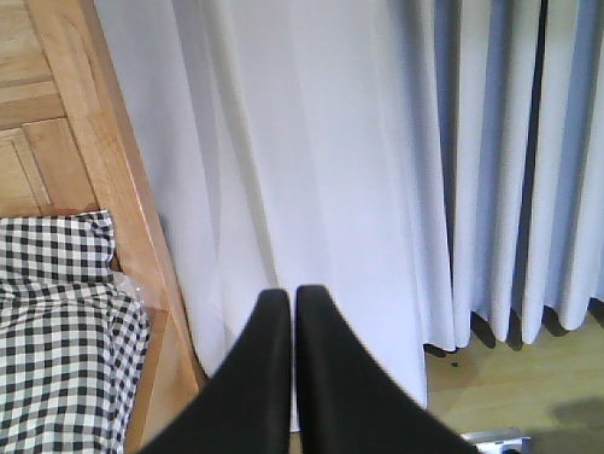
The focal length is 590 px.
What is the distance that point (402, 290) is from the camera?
103.7 centimetres

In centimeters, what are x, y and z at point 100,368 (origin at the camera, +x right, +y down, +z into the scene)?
(-23.2, 16.2, 70.4)

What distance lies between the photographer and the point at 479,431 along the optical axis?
1.184 m

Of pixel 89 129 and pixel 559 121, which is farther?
pixel 559 121

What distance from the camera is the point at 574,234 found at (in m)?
1.187

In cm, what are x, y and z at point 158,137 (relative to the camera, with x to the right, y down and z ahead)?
(-22.4, -14.0, 92.4)

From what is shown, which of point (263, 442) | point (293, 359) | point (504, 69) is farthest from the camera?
point (504, 69)

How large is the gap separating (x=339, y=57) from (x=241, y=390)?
0.824m

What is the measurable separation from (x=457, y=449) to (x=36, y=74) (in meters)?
0.800

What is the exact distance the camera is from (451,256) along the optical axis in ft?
3.899

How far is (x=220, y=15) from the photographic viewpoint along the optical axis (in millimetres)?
781

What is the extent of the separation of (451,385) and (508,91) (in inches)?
24.21

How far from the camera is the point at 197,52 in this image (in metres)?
0.878

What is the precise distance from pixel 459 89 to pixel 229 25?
410 mm

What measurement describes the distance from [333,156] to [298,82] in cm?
12.8

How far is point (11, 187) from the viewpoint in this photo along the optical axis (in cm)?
83.9

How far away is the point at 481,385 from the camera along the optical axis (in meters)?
1.269

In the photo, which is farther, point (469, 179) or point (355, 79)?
point (469, 179)

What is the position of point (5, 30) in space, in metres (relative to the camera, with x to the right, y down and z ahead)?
(-0.366, -0.242, 0.720)

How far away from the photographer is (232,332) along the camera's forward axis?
102.7cm

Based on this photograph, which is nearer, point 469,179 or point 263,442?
point 263,442

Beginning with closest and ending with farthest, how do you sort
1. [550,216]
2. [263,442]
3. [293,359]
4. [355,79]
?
[263,442] < [293,359] < [355,79] < [550,216]

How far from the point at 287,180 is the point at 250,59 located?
19.4 centimetres
